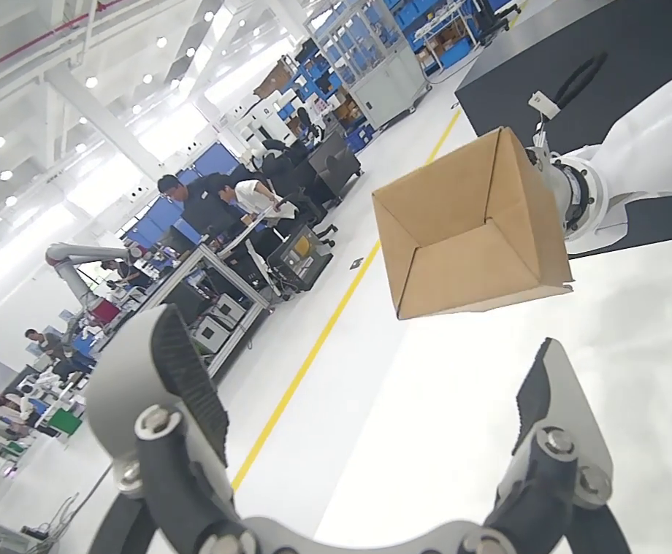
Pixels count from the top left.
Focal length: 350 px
- How far is it from the spot at (x=505, y=365) over to the spot at (x=367, y=182)? (in cm)
- 424 cm
- The spot at (x=109, y=233) or the spot at (x=119, y=323): which one is nearer the camera?
- the spot at (x=119, y=323)
- Okay, how far behind the spot at (x=505, y=365) does the spot at (x=367, y=182) sit? (in cm)
- 403 cm
- Is the spot at (x=464, y=406) nearer than 42 cm to the camera or not?
- nope
